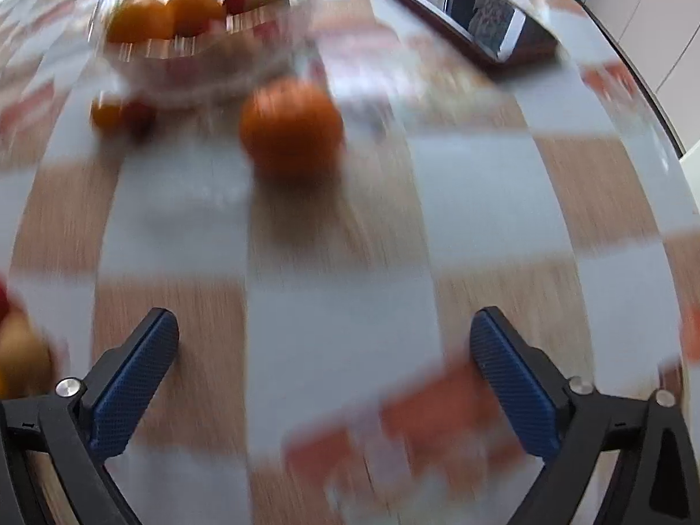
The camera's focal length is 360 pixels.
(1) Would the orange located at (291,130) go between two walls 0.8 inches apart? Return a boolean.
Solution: false
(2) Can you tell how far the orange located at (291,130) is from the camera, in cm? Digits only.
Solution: 12.4
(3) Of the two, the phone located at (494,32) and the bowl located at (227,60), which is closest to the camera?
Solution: bowl
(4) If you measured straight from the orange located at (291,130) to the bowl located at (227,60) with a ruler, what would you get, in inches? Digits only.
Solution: 2.1
